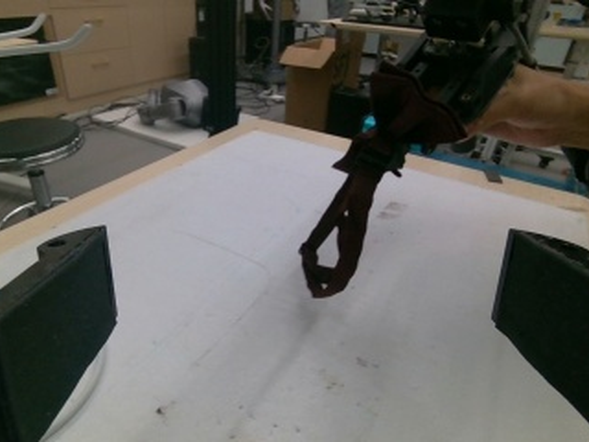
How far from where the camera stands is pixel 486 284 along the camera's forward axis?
396 millimetres

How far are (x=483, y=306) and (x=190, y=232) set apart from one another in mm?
293

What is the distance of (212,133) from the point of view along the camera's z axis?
154.6cm

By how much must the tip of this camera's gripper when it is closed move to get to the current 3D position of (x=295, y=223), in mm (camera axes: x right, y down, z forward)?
(-1, -4, 343)

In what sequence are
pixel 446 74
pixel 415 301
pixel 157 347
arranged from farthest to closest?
pixel 415 301, pixel 446 74, pixel 157 347

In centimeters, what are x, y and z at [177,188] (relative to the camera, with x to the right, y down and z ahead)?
(-15.1, -4.2, 50.4)

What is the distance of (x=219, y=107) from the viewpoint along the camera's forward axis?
1.493 meters

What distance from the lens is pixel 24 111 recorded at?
2309 mm

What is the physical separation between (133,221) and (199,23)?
3264 mm

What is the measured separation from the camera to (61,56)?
93.27 inches

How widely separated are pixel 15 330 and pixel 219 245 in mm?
358

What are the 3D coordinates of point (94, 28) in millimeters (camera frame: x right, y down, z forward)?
(-1299, -1252, 2486)

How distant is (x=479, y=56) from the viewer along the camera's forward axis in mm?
299

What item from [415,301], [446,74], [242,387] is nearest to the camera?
[242,387]

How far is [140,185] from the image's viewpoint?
0.506 metres

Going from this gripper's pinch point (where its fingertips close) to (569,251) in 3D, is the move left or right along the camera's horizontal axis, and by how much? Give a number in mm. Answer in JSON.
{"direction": "right", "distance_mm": 54}

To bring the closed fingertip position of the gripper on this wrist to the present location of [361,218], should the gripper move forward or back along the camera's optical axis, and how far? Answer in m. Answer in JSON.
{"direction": "forward", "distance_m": 0.154}

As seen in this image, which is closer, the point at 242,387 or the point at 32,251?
the point at 242,387

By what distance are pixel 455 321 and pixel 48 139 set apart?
45.41 inches

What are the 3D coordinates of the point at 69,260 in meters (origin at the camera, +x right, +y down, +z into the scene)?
(-0.042, 0.007, 0.071)

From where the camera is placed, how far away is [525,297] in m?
0.090

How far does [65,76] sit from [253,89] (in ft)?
4.552

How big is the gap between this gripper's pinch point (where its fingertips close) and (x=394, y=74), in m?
0.138

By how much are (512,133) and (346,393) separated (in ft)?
0.838

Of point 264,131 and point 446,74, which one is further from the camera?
point 264,131

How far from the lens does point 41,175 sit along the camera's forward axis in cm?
117.3

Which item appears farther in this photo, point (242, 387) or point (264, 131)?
point (264, 131)
